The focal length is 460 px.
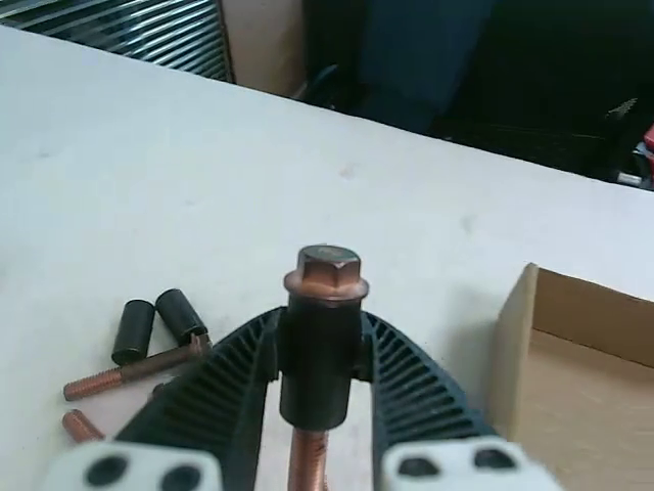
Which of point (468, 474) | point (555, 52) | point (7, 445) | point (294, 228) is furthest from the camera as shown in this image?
point (555, 52)

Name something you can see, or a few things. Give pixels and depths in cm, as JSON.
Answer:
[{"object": "copper bolt", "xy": [327, 270], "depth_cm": 11.5}, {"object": "black sleeve", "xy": [319, 373], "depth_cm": 12.0}]

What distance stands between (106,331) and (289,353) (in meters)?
0.193

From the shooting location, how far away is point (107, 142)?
413mm

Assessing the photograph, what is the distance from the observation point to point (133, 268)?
1.007 ft

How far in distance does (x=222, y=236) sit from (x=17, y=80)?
339mm

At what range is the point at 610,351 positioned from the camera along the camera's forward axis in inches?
11.02

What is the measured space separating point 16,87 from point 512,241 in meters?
0.506

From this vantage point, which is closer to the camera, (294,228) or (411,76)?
(294,228)

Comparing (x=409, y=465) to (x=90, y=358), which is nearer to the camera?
(x=409, y=465)

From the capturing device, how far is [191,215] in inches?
13.77

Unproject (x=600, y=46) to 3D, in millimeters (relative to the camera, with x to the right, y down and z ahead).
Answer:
(353, -266, 617)

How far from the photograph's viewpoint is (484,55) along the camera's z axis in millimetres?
657

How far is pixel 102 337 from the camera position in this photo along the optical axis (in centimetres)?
26.8

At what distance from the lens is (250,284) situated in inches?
11.98

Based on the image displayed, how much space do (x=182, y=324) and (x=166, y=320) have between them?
0.014 m

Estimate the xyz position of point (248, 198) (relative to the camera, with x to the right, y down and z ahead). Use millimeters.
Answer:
(-70, -37, 368)

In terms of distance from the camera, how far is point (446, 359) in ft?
0.906
